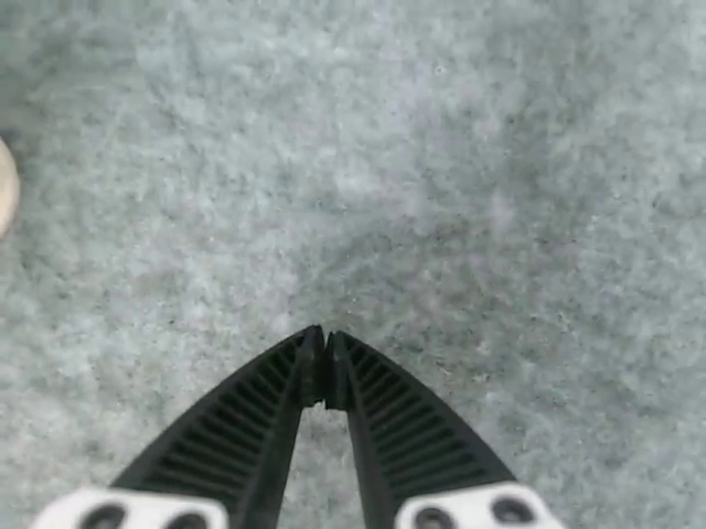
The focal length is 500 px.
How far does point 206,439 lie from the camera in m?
0.09

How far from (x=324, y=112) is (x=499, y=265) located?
63mm

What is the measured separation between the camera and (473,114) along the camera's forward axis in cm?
13.4

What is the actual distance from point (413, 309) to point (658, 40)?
3.85 inches

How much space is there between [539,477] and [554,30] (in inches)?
4.89

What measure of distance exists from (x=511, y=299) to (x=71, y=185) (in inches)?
4.85

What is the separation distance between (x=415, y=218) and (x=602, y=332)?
0.205 ft

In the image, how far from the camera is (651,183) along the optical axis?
0.455 feet

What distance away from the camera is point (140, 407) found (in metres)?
0.14

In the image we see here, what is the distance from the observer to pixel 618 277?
0.14m

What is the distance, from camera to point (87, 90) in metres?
0.13

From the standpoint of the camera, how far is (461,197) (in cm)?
13.7

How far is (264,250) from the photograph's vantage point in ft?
0.45

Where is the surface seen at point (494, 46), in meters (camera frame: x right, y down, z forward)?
(0.039, -0.056, 0.132)

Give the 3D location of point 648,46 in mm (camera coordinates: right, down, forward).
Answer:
(80, -57, 134)

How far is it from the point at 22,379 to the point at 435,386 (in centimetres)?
11.5

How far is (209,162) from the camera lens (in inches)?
5.25

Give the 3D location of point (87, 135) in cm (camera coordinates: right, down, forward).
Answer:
(-6.8, -3.3, 13.2)
